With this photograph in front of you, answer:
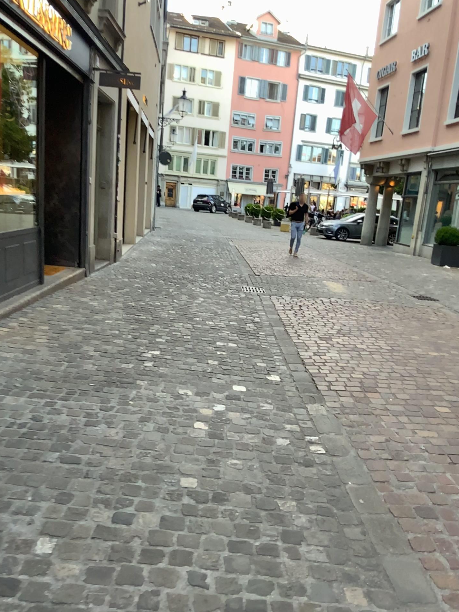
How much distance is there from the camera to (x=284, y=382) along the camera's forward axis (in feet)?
12.8

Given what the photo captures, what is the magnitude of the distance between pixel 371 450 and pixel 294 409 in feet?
2.09

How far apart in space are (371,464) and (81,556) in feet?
5.21

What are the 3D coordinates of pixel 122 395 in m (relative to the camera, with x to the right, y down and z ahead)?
(-0.70, 0.58, 3.34)

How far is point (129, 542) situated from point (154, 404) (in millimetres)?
1337

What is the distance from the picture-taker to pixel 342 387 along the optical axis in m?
3.87

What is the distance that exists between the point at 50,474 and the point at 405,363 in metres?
3.19

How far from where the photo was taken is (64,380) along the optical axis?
3.46m

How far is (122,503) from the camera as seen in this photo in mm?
2183

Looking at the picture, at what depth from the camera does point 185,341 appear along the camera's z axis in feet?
15.4

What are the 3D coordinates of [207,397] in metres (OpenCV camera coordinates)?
(-0.15, 0.62, 3.46)

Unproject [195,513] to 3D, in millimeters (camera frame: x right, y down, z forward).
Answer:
(-145, 879, 2182)

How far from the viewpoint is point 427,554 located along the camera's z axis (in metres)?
2.07

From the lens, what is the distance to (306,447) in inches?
114

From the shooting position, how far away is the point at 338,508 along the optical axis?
92.0 inches

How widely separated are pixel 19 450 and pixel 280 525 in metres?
1.30

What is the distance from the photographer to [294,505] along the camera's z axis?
7.62ft

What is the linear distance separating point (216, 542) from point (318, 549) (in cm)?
40
